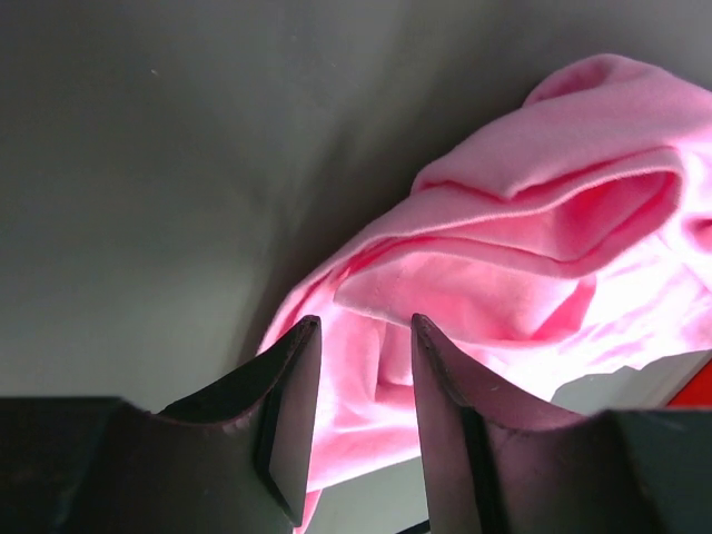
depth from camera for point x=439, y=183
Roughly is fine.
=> 144 mm
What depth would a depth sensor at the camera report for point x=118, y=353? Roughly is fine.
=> 153 mm
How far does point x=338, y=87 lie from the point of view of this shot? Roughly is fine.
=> 127 mm
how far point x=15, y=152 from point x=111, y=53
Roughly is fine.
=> 34 mm
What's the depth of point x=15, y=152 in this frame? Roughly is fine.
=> 103 mm
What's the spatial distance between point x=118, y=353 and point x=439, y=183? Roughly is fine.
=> 127 mm
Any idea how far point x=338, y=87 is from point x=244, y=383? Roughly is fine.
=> 87 mm
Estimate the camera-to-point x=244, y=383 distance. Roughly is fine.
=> 87 mm
